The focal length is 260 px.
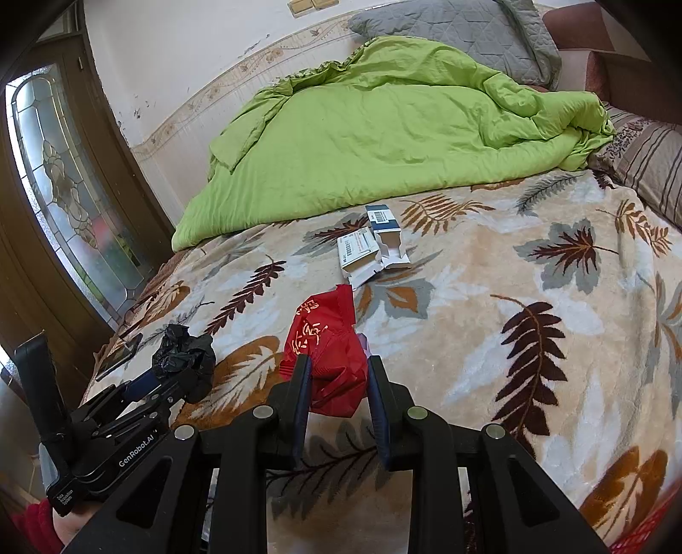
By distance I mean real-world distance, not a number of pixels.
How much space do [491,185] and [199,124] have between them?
1.111 meters

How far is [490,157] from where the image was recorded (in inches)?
15.68

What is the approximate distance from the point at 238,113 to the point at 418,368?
0.911 meters

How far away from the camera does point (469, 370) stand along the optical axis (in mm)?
173

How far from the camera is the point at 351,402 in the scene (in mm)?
116

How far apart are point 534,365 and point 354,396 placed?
14.3 cm

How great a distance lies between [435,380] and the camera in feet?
0.587

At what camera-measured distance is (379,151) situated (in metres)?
0.515

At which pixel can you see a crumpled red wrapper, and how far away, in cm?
(328,345), 12.3 cm

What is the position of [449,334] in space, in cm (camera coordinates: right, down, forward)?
(9.6, 3.4, 20.6)

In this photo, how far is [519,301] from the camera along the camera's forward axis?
0.199 metres

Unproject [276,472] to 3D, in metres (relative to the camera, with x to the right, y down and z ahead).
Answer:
(-0.046, 0.137, 0.163)

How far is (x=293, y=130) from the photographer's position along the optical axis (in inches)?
22.47

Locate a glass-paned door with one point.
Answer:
[73, 179]

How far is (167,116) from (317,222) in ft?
3.375

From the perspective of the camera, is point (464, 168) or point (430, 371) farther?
point (464, 168)

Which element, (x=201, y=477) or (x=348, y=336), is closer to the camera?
(x=201, y=477)

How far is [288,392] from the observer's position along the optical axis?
92mm

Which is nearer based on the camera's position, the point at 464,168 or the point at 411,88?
the point at 464,168
